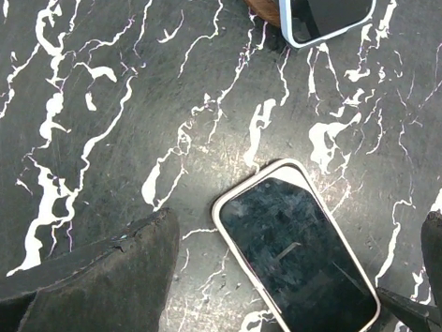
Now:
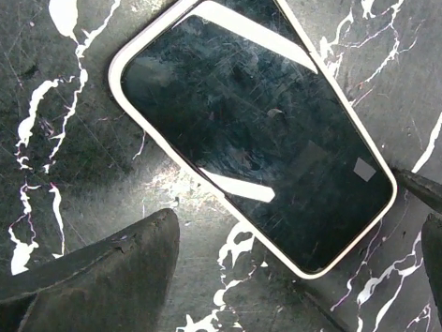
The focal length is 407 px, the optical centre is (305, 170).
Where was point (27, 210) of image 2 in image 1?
hidden
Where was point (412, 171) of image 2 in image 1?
[380, 275]
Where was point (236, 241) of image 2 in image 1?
[248, 328]
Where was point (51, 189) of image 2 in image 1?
hidden
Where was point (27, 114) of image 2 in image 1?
hidden
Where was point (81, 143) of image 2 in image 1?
hidden
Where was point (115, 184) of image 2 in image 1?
[170, 287]
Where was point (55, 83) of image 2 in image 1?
hidden
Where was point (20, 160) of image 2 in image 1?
hidden
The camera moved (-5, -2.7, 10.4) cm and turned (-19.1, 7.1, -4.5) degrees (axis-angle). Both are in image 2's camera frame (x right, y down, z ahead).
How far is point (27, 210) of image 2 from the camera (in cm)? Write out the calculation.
Match in image 1: hidden, so can't triangulate
Depth ≈ 15.4 cm
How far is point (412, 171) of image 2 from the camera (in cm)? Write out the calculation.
Match in image 1: (380, 275)
Lens distortion: small
Corrected for the turn = (380, 275) rotated by (19.1, -7.1, 4.5) degrees = (324, 140)
Parallax in x = 324 − 412 = -88 px
Pixels from centre = 324 − 305 = 19 px
Depth = (focal length × move right − pixels from centre × move ahead) ÷ parallax = (407 × (-5) − 19 × 10.4) ÷ (-88) = (-2035 − 197.6) ÷ (-88) = -2232.6 ÷ (-88) = 25.4 cm
